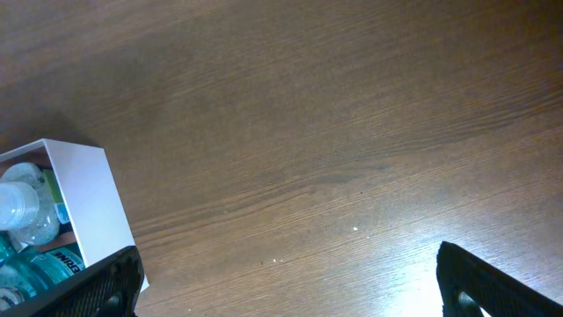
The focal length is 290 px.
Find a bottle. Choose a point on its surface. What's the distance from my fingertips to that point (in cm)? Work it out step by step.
Where the fingertips would meet: pixel (278, 262), depth ≈ 9.5 cm
Bottle: pixel (30, 221), depth ≈ 25.8 cm
Forward = object depth − fingertip depth = 25.8 − 9.5 = 16.3 cm
Right of the fingertips ≈ -22.7 cm
Down from the fingertips ≈ 2.4 cm
Total distance = √(forward² + right² + down²) = √(16.3² + (-22.7)² + 2.4²) = 28.0 cm
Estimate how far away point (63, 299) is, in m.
0.062
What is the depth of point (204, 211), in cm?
36.4
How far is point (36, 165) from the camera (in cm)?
28.2
